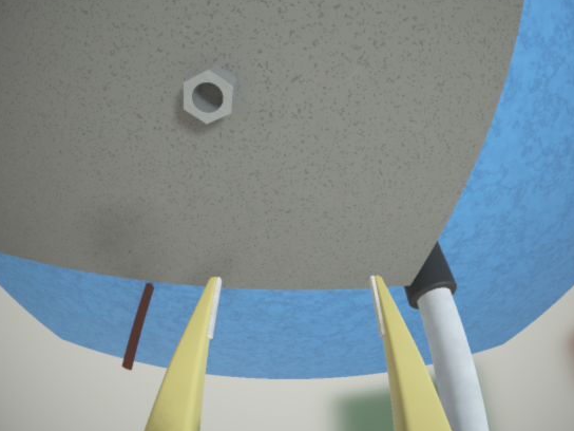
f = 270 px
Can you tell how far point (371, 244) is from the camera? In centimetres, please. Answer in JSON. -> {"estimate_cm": 32.9}
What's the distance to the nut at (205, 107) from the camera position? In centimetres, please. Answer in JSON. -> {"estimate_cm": 19.9}
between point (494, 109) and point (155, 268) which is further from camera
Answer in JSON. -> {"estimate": "point (155, 268)"}
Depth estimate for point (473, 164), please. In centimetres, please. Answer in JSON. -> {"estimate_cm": 24.2}
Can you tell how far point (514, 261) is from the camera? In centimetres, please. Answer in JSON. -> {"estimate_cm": 171.5}
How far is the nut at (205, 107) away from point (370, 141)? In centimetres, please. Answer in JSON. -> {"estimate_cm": 14.6}
